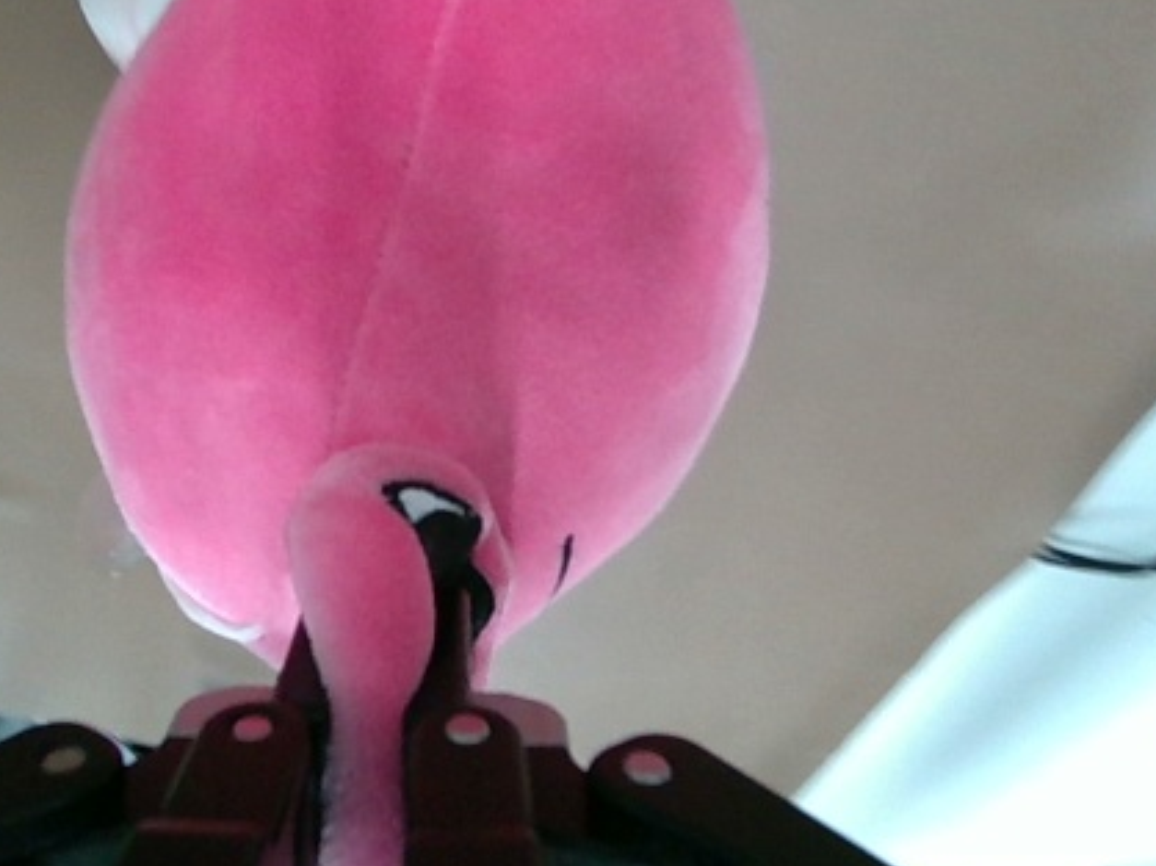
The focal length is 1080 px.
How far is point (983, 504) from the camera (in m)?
0.769
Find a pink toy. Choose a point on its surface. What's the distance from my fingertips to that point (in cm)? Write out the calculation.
Where the fingertips would meet: at (386, 696), depth ~ 16.4 cm
Pink toy: at (418, 217), depth ~ 17.1 cm
Ahead = object depth - fingertip depth = 17.1 - 16.4 = 0.7 cm
Right of the fingertips ~ 0.5 cm
Down from the fingertips ~ -7.4 cm
Straight-line distance = sqrt(ahead**2 + right**2 + down**2) = sqrt(0.7**2 + 0.5**2 + (-7.4)**2) = 7.4 cm
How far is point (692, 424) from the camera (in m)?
0.198
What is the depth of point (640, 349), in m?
0.181
